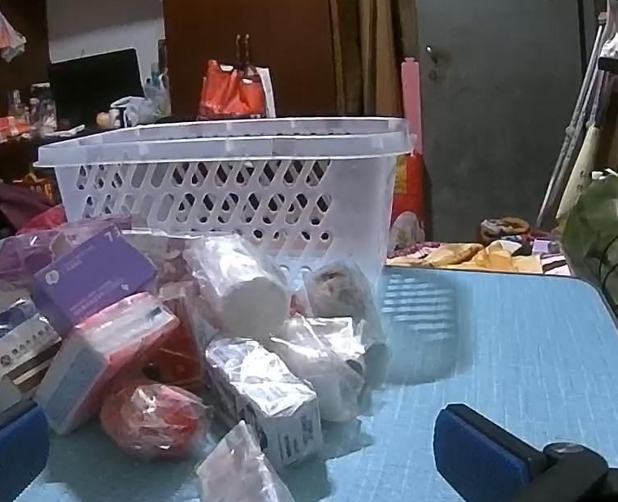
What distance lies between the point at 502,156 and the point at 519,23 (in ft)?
2.033

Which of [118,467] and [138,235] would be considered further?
[138,235]

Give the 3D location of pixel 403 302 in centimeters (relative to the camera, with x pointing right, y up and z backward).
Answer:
(7.2, -3.8, -45.6)

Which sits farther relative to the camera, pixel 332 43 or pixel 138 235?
pixel 332 43

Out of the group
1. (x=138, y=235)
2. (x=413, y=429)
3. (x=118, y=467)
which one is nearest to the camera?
(x=118, y=467)

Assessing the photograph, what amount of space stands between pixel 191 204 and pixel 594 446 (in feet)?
0.988

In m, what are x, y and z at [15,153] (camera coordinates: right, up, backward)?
(-1.580, 0.541, -2.986)

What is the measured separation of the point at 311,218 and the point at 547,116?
2.503 metres

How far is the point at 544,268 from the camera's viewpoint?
1.120 m

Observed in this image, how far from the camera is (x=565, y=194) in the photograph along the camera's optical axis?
181.1cm

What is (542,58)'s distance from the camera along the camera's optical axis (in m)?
2.517

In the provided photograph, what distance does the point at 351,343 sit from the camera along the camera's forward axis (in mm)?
331

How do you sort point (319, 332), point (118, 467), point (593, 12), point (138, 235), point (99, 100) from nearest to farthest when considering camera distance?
point (118, 467), point (319, 332), point (138, 235), point (593, 12), point (99, 100)

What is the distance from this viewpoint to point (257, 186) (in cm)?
40.3

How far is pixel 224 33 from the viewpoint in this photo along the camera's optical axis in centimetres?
254.2

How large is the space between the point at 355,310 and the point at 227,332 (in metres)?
0.084

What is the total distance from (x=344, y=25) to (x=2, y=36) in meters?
1.918

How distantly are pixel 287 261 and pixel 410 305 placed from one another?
9.9 cm

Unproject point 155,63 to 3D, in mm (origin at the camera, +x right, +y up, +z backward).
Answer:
(-835, 1046, -3188)

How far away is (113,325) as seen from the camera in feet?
0.864

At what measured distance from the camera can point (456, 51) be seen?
2.601 m

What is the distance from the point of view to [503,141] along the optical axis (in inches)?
104.57

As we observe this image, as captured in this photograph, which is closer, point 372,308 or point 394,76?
point 372,308
